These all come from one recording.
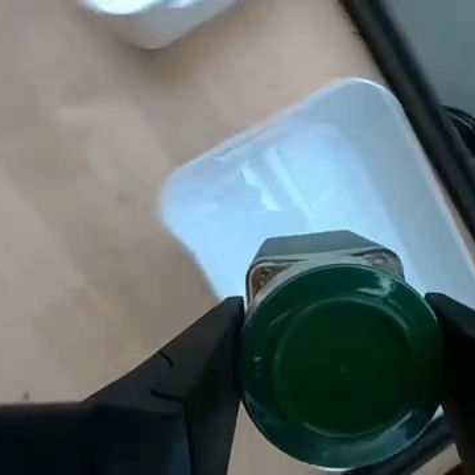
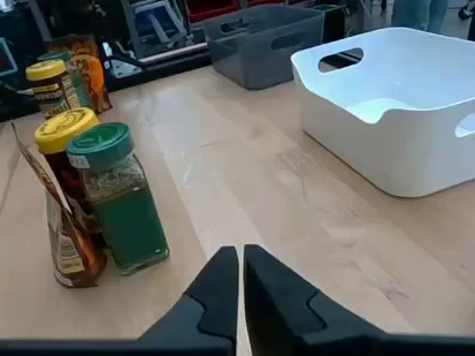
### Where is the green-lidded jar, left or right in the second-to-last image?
right

